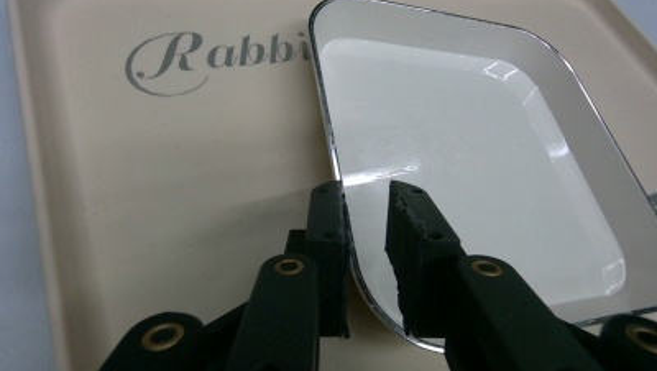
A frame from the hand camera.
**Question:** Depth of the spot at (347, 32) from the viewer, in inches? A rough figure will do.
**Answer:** 7in.

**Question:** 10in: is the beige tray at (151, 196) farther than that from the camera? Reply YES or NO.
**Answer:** NO

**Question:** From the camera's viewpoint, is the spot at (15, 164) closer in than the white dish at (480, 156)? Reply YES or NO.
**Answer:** YES

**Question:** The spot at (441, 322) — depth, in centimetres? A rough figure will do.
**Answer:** The spot at (441, 322) sits about 7cm away.

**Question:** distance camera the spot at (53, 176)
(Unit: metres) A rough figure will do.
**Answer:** It's 0.11m away.

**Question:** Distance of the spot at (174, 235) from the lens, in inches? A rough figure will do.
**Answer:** Approximately 5in.

